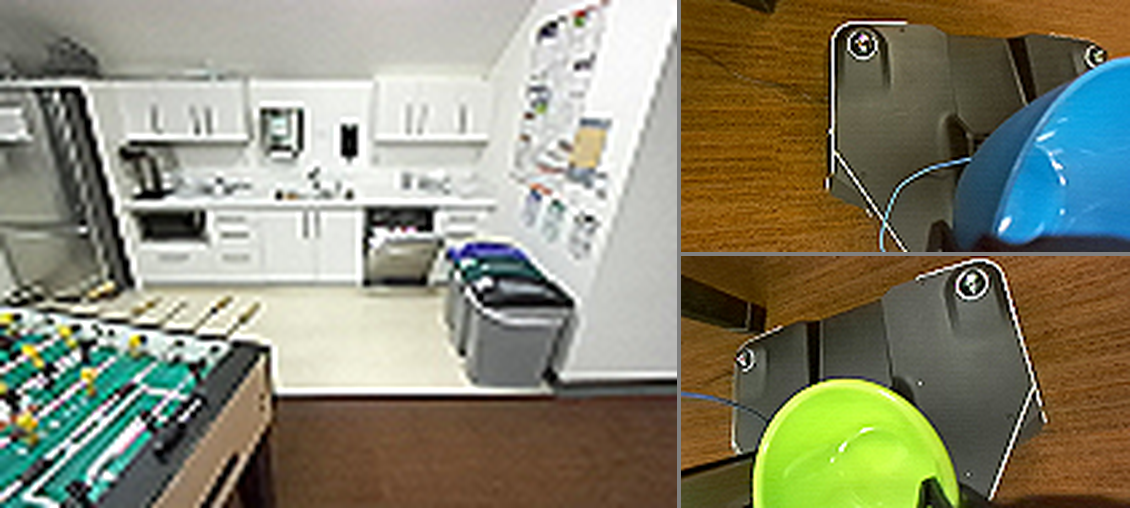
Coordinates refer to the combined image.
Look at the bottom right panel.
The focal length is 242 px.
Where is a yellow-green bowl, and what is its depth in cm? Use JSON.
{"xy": [848, 450], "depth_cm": 16.7}
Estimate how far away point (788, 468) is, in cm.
14.7
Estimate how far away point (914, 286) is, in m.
0.461
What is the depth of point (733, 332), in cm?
89.4
